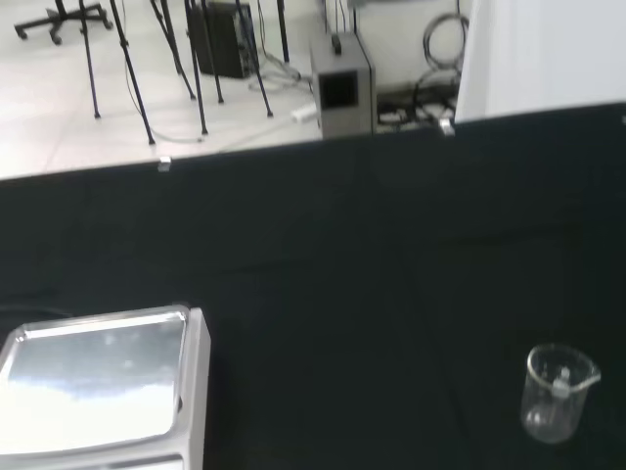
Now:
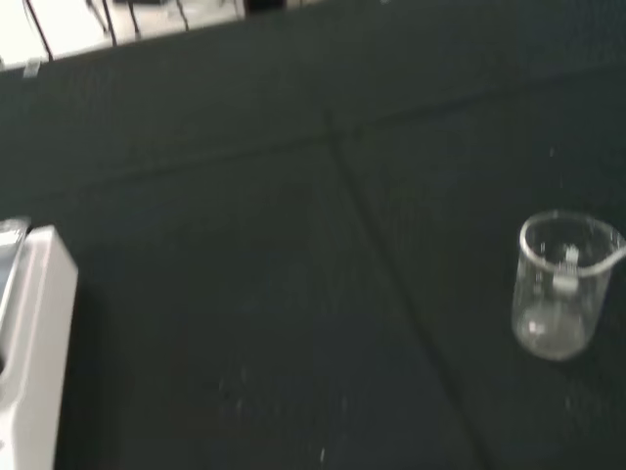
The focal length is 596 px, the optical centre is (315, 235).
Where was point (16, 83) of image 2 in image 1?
[155, 178]
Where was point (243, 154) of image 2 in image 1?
[329, 258]
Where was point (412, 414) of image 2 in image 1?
out of view
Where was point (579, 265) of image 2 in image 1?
[569, 381]
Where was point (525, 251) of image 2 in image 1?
[530, 369]
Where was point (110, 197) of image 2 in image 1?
[230, 283]
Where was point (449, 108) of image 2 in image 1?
[491, 236]
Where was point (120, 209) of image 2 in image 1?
[239, 293]
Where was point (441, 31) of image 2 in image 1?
[491, 167]
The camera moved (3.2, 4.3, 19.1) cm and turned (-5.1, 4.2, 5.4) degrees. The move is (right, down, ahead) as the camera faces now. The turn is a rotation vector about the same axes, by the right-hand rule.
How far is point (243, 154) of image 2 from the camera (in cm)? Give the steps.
Match in image 1: (329, 258)
Lens distortion: small
Corrected for the turn = (329, 258) rotated by (5.1, -4.2, -5.4) degrees = (285, 206)
Shift in y = 206 - 154 = 52 px
Pixels from centre = 206 - 235 = -29 px
Depth = (focal length * move down - pixels from centre * move ahead) / shift = (596 * 4.3 - (-29) * 19.1) / 52 = (2562.8 - (-553.9)) / 52 = 3116.7 / 52 = 59.9 cm
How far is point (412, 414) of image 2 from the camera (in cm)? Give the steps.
Match in image 1: out of view, so can't triangulate
Depth ≈ 36.3 cm
